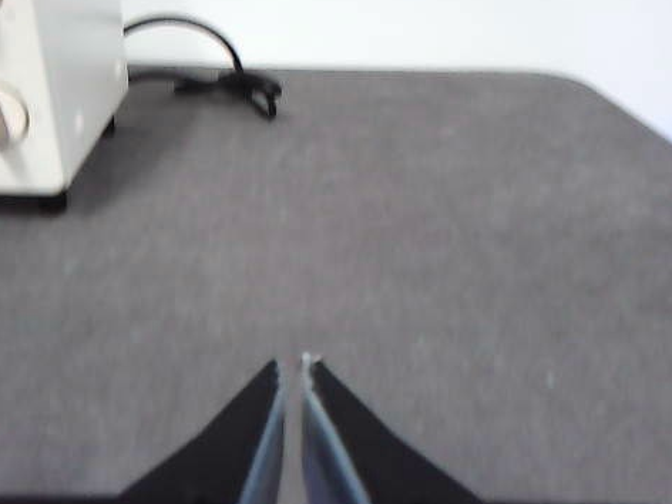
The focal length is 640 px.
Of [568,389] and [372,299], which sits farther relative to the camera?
[372,299]

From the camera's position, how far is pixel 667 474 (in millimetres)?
286

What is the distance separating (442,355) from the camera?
34.0 centimetres

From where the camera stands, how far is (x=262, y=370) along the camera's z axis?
0.125 meters

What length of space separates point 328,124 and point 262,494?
1.785 ft

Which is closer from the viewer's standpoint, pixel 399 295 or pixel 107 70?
pixel 399 295

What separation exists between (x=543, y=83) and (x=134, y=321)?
61.2cm

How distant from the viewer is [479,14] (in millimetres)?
775

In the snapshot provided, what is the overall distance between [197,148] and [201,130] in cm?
4.3

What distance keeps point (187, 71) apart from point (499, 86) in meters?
0.362

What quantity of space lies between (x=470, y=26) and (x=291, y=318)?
0.558m

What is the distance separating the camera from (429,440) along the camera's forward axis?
0.289 meters

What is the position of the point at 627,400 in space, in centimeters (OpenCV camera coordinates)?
(14.1, 7.3, 32.3)

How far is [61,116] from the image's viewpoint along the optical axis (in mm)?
389

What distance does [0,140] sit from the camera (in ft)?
1.201

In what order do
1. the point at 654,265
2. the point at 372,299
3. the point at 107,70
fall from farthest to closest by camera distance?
the point at 107,70 → the point at 654,265 → the point at 372,299

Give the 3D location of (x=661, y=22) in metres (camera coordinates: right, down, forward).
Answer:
(0.393, -0.279, 0.803)

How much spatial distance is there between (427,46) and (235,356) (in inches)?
22.84

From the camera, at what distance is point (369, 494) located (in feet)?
0.264

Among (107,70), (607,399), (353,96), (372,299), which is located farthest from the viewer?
(353,96)

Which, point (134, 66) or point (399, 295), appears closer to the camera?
point (399, 295)

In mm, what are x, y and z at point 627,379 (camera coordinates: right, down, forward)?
(147, 65, 337)

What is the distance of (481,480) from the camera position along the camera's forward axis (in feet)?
0.897
